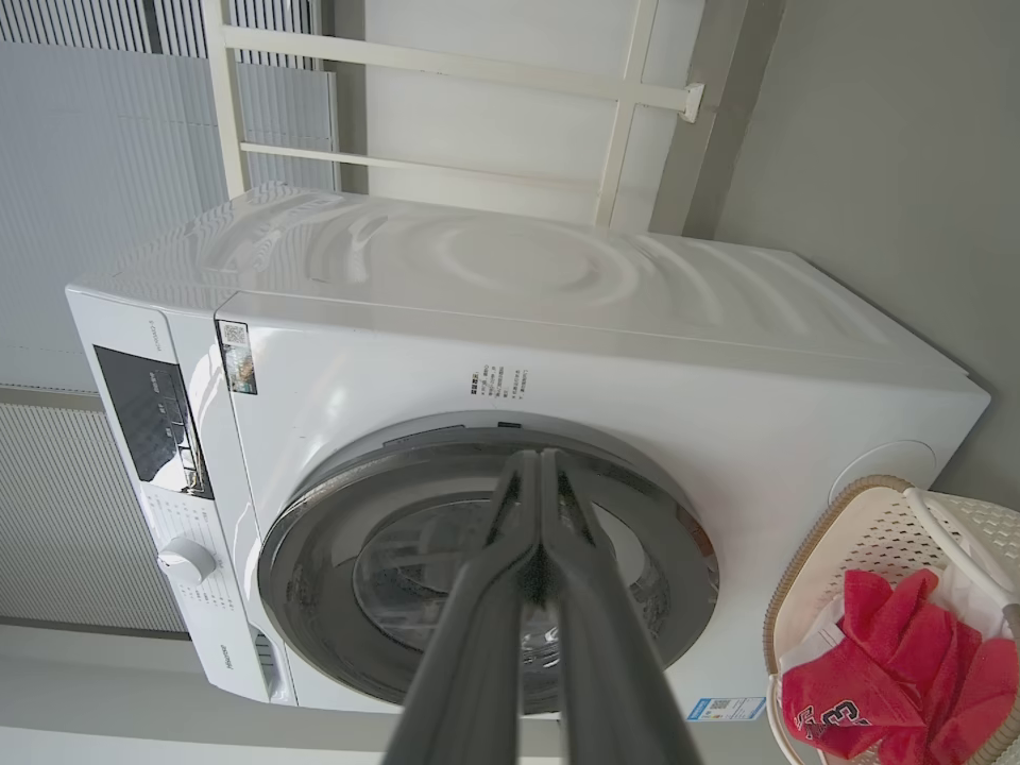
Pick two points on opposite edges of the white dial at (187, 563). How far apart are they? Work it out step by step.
Actual span ~ 5.5 cm
Opposite edges: (168, 543), (204, 580)
Span in pixels = sqrt((204 - 168)**2 + (580 - 543)**2) = 52 px
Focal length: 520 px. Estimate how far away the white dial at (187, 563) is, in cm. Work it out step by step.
Depth = focal length * actual span / span in pixels = 520 * 5.5 / 52 = 55.0 cm
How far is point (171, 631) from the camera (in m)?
1.949
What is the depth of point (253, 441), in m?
0.472
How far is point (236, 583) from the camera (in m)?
0.585
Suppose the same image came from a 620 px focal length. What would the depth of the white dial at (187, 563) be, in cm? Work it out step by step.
Depth = focal length * actual span / span in pixels = 620 * 5.5 / 52 = 65.6 cm
